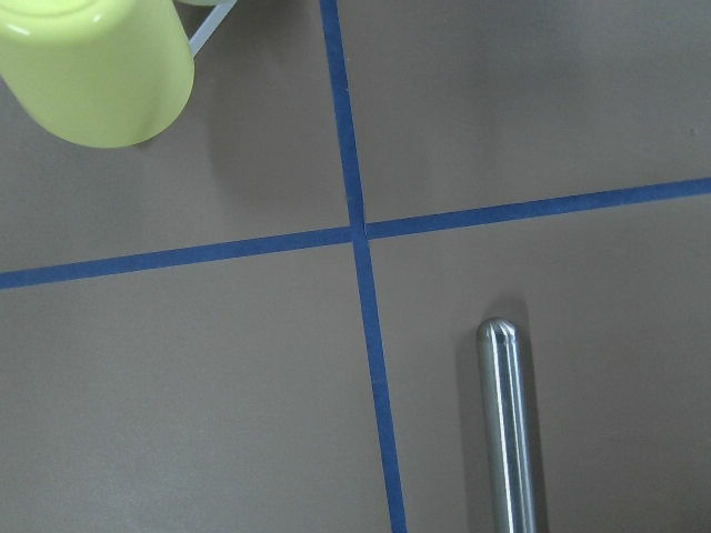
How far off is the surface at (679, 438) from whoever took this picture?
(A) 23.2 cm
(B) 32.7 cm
B
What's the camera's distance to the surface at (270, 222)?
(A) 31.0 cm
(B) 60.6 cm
A
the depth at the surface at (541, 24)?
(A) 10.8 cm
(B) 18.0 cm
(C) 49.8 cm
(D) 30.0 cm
D
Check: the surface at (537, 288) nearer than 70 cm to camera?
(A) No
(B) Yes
B
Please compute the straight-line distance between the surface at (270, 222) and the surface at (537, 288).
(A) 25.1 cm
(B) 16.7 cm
B
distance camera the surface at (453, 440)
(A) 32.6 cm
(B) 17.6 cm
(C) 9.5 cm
A
